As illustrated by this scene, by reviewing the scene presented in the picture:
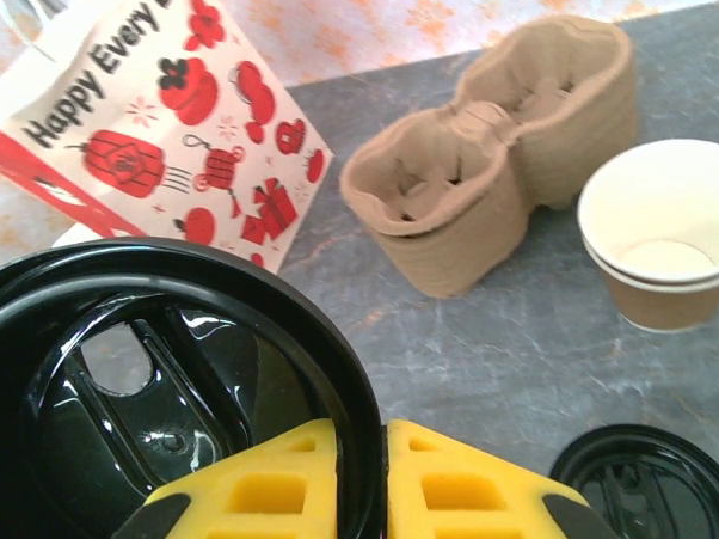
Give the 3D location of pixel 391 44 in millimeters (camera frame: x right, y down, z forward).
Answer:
(41, -290, 600)

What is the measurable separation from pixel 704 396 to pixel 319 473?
308 mm

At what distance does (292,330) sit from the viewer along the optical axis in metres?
0.082

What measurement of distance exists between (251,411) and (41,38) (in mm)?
450

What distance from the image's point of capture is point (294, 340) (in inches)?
3.22

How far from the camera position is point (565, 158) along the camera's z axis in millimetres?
311

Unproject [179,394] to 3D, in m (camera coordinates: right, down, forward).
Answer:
(-0.038, 0.027, 0.099)

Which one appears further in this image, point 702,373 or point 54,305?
point 702,373

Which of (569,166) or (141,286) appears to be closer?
(141,286)

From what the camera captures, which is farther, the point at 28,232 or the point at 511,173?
the point at 28,232

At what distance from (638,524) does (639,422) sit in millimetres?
72

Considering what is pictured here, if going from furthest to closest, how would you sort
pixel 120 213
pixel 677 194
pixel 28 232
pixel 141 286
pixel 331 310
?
pixel 28 232
pixel 331 310
pixel 120 213
pixel 677 194
pixel 141 286

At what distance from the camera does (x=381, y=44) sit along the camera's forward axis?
1.983 feet

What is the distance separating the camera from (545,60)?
0.351m

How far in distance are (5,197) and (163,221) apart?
48.5 centimetres

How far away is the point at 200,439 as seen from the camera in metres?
0.100

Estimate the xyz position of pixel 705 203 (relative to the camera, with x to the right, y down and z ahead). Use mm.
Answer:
(190, -36, 252)

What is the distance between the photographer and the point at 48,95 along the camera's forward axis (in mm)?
325

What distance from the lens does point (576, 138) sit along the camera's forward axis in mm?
301

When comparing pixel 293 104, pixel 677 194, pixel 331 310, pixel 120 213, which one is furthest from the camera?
pixel 293 104

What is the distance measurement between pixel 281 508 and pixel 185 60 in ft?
1.325

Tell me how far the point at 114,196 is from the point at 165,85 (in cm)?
10.0

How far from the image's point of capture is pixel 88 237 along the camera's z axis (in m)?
0.614
